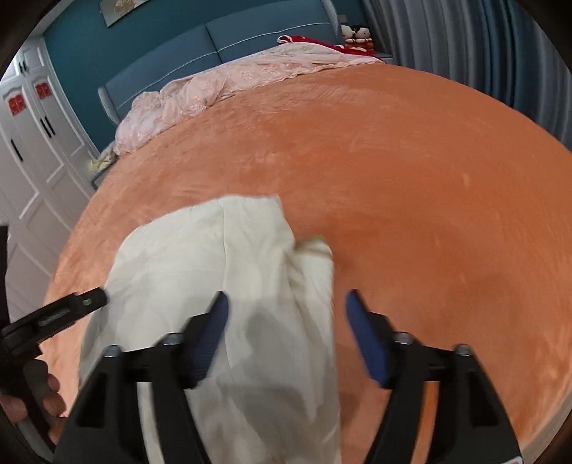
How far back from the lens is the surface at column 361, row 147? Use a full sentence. The camera is separated from the surface at column 361, row 147 by 12.9 inches.
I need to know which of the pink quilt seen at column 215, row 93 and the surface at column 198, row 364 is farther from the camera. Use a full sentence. Comparing the surface at column 198, row 364 and the pink quilt seen at column 215, row 93, the more distant object is the pink quilt seen at column 215, row 93.
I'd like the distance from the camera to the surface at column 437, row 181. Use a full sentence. From the lens, the surface at column 437, row 181 is about 9.3 inches away.
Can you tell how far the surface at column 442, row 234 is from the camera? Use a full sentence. The surface at column 442, row 234 appears at a camera distance of 7.5 inches.
